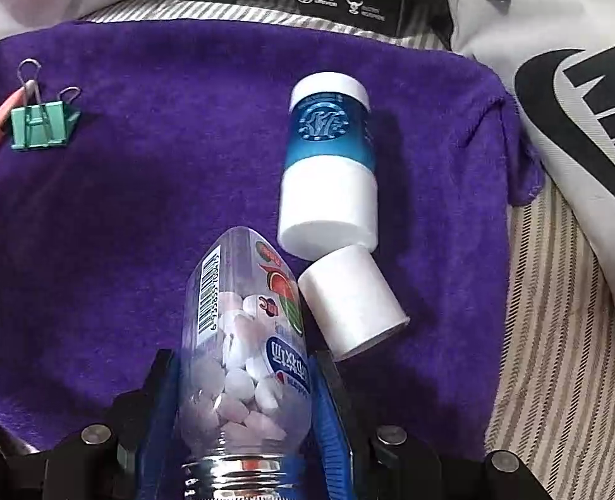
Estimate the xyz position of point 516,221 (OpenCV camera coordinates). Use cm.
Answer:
(10.3, -1.4, 17.2)

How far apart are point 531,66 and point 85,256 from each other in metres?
0.225

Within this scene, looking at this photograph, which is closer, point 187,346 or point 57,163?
point 187,346

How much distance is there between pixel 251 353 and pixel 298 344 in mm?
16

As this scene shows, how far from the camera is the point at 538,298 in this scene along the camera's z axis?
15.6 centimetres

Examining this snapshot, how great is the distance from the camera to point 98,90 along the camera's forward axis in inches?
7.80

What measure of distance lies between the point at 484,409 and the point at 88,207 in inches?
7.27

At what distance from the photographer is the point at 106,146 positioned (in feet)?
0.590

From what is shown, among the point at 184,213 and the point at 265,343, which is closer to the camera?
the point at 265,343

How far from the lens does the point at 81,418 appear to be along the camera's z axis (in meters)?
0.120

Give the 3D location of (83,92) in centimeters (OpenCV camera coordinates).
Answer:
(-13.5, -10.0, 19.8)

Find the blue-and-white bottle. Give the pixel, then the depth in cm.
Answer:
(331, 167), 13.2 cm

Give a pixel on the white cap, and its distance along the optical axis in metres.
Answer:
[353, 303], 0.120 metres

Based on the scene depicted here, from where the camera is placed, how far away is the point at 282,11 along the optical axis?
0.782 feet

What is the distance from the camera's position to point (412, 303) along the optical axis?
14.7cm

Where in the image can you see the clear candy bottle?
[246,356]

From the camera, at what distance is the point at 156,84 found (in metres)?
0.197

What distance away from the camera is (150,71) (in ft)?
0.643

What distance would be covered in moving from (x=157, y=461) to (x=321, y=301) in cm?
6.8
